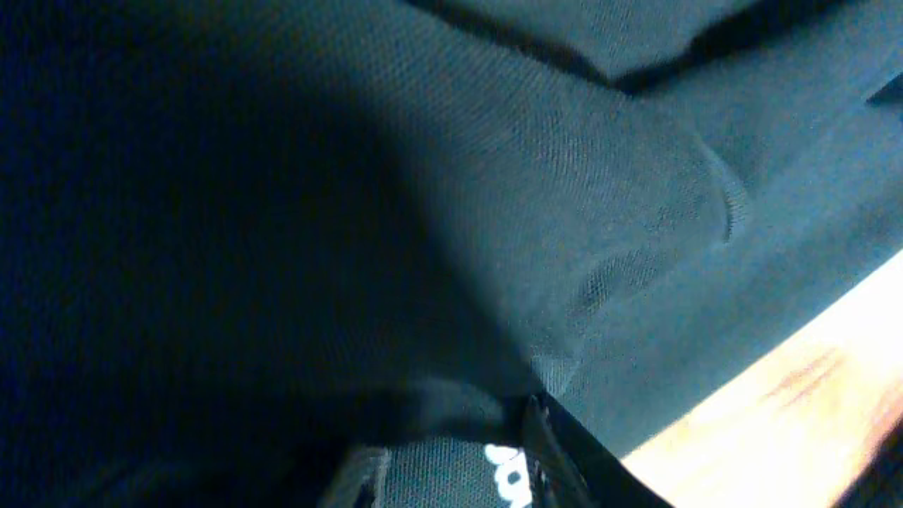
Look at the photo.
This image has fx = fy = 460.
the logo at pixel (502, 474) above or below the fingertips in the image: Below.
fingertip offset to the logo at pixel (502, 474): Right by 1.2 centimetres, down by 2.0 centimetres, forward by 0.2 centimetres.
